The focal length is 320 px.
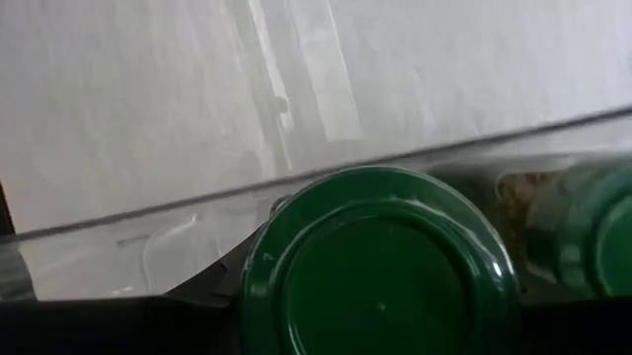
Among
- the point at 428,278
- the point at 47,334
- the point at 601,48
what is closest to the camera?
the point at 47,334

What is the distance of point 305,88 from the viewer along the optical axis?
0.183m

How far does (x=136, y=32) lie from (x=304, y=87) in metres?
0.105

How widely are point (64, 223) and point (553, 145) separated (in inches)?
11.52

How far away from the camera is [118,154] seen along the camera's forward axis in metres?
0.192

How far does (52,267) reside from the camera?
198 mm

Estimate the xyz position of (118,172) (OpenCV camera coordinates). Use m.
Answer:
(-0.123, -0.004, 0.192)

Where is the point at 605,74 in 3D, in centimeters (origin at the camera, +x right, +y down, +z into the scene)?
(15.6, -5.7, 17.4)

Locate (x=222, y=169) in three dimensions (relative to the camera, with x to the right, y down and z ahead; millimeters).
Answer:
(-58, -6, 188)

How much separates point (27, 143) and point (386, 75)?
222mm

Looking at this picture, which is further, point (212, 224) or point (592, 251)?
point (212, 224)

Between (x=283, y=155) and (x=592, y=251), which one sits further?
(x=283, y=155)

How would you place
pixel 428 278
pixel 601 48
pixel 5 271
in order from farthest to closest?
pixel 5 271 → pixel 601 48 → pixel 428 278

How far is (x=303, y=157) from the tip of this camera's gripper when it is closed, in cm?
8.5

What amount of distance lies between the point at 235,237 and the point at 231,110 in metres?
0.074

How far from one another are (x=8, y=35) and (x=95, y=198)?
0.366 feet

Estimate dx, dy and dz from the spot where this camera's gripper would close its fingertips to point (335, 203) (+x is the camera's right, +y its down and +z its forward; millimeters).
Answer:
(-8, -14, -50)

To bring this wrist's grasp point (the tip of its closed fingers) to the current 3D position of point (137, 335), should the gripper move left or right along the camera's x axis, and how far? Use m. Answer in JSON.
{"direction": "left", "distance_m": 0.031}

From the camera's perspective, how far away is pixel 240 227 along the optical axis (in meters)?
0.189

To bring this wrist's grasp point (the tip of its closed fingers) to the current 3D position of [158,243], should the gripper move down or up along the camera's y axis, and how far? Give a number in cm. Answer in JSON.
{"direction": "down", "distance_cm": 2.0}

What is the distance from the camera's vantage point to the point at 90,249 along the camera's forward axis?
0.196 m

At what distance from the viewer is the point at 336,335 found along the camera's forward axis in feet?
0.186

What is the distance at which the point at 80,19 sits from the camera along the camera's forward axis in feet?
0.621

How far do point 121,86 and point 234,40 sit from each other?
7.3 cm

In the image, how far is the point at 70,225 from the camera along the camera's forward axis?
19.6cm

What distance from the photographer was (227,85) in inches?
7.32
